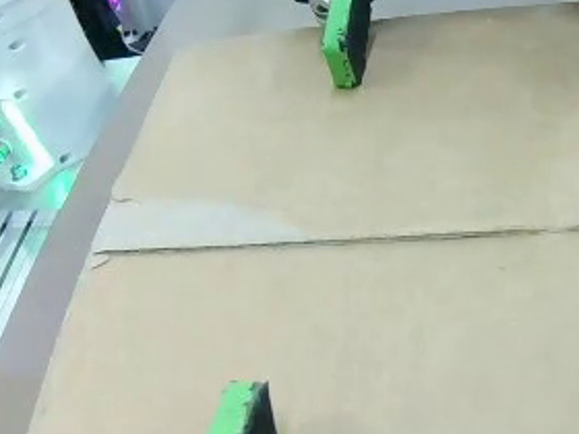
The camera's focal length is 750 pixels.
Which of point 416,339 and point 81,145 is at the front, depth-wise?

point 416,339

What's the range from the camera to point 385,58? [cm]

26.5

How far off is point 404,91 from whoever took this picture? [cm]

25.0

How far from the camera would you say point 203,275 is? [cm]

21.1

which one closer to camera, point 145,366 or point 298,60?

point 145,366

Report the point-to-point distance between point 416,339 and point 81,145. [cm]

55.2

